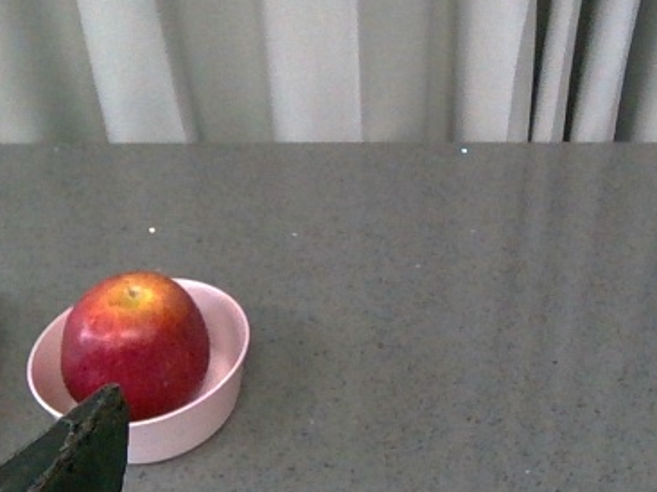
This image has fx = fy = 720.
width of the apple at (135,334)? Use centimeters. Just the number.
7.7
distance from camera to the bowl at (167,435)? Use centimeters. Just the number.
36.7
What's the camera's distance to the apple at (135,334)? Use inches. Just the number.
14.3
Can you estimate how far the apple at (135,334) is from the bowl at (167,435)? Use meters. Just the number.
0.055
